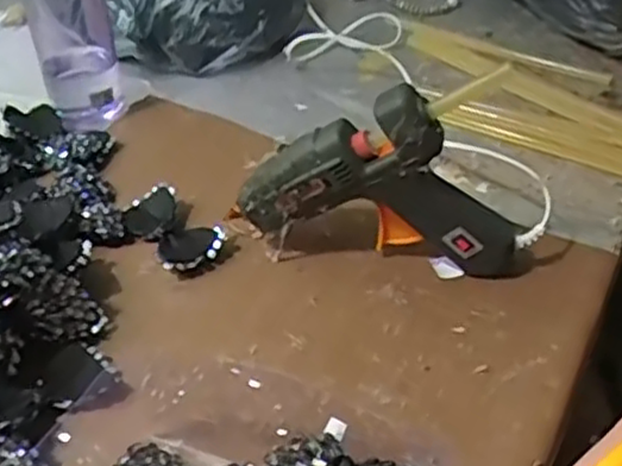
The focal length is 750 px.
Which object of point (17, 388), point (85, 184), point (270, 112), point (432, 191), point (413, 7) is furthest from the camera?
point (413, 7)

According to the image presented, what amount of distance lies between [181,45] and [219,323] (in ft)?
1.221

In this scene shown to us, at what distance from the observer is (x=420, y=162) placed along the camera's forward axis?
49.6cm

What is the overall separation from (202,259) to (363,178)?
141 millimetres

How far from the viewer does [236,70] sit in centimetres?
81.5

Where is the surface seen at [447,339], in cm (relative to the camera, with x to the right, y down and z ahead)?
(9.3, 7.3, 51.2)

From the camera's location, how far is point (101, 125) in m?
0.733

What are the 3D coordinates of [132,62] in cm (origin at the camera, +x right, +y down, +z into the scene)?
(-18.5, -17.7, 79.2)

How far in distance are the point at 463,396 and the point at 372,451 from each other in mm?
69

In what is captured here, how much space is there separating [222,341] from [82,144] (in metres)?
0.247

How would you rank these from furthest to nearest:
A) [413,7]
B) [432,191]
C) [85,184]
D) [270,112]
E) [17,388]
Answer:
[413,7], [270,112], [85,184], [432,191], [17,388]

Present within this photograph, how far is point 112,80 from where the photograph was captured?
72.6 cm

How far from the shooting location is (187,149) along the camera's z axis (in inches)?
26.91

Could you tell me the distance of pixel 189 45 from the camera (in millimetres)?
790

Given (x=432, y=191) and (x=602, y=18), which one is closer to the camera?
(x=432, y=191)

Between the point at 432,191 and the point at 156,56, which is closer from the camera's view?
the point at 432,191

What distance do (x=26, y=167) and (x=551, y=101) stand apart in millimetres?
498

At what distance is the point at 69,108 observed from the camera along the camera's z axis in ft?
2.320

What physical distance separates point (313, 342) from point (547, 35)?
55.6cm

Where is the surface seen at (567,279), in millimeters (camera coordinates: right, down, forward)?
(188, 34, 544)

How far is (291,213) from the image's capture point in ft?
1.777

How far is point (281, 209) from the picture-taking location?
1.774ft

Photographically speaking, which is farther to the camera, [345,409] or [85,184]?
[85,184]
